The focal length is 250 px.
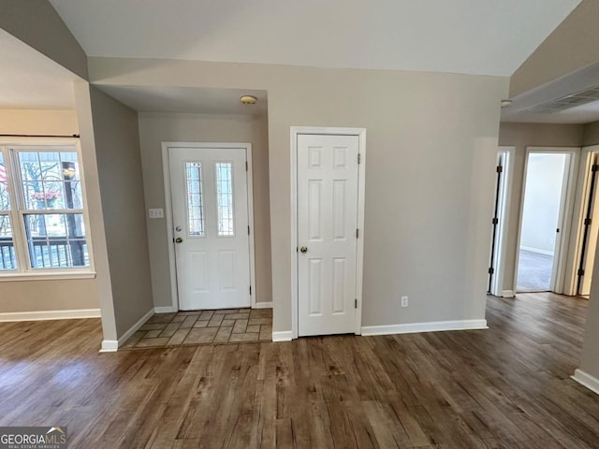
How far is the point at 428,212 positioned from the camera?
2.58 meters

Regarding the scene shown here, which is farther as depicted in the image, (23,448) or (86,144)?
(86,144)

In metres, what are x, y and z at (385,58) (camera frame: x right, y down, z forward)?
(0.78, -1.51, 2.27)

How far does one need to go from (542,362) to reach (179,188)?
4.09 meters

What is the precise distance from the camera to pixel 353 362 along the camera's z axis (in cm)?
223

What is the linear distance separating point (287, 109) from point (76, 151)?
2557 millimetres

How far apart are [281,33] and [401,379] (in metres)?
2.98

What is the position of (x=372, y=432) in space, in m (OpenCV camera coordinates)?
(0.46, 1.30, 1.57)

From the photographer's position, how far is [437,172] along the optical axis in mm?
2533

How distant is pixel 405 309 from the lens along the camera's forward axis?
2.70m

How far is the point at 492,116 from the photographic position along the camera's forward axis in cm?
252

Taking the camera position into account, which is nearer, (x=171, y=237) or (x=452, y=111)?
(x=452, y=111)

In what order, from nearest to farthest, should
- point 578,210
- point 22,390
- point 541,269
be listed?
point 22,390
point 578,210
point 541,269

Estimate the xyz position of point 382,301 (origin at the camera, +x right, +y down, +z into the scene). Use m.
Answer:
(0.88, 0.82, 2.65)

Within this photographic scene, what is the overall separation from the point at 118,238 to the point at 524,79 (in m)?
4.21

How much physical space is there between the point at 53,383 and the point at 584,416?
12.7 feet

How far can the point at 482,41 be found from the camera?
2201 mm

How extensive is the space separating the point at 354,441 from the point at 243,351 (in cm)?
124

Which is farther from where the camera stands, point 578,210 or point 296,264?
point 578,210

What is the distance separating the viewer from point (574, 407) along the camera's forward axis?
1.74 meters

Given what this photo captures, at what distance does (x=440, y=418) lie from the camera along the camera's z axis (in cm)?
167

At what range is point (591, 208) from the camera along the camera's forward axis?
3.56 meters

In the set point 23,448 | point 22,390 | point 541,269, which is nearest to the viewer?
point 23,448
